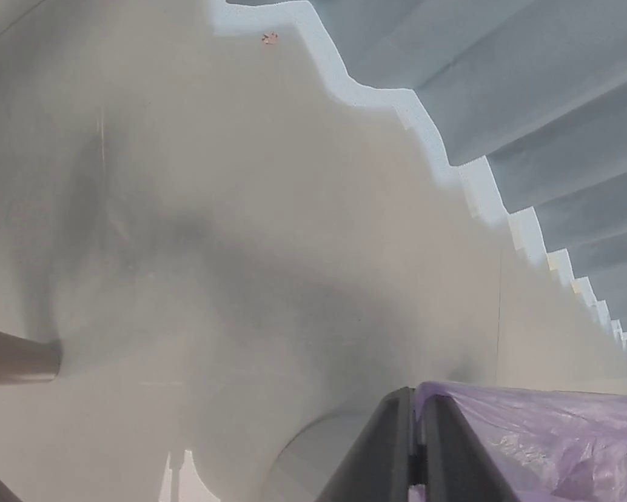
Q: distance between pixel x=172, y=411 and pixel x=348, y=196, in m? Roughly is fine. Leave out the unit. 0.30
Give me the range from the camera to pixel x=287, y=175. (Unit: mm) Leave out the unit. 362
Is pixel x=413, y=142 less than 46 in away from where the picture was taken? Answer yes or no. Yes.
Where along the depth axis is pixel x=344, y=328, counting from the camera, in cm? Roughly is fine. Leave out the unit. 35
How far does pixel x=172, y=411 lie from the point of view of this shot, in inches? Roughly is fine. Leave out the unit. 10
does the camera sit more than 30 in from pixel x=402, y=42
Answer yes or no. No.
